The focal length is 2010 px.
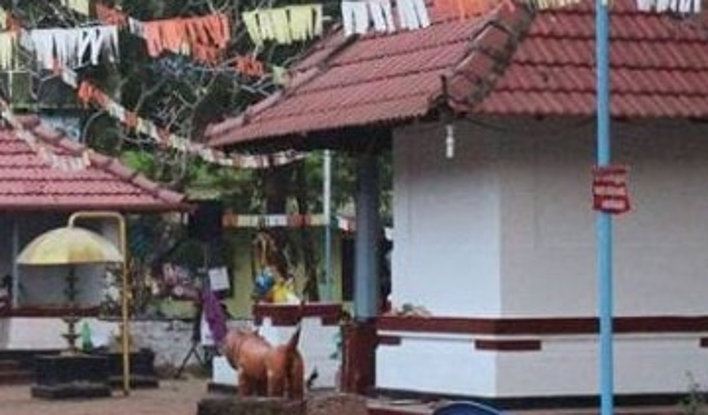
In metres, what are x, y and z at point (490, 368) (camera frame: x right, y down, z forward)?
(1.02, 1.21, 15.15)

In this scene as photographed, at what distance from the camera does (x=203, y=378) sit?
27279 millimetres

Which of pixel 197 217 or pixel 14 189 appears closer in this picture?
pixel 14 189

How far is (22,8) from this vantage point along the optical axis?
30521mm

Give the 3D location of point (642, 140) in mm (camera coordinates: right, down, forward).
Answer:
(2264, -527, 15928)

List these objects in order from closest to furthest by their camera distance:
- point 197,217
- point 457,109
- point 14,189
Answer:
point 457,109
point 14,189
point 197,217

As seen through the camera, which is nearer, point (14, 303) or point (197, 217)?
point (14, 303)

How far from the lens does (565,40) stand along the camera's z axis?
51.8ft

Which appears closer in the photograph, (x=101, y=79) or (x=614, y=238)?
(x=614, y=238)

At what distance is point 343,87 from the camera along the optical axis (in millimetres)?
17024

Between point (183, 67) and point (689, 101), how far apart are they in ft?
54.8

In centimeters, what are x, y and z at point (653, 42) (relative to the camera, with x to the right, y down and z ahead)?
(241, -133, 1625)

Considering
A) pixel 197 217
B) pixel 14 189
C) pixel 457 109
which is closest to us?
pixel 457 109

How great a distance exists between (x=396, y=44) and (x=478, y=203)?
2.12 metres

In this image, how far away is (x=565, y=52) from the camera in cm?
1563

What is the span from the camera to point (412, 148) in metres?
16.5

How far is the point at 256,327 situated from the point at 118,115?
9.37ft

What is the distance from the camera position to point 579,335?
605 inches

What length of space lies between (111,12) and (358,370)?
3.93m

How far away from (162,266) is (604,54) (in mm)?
25454

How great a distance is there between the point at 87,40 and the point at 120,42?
15.0 metres

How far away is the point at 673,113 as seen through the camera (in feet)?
50.3

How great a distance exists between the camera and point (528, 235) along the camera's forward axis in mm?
15341
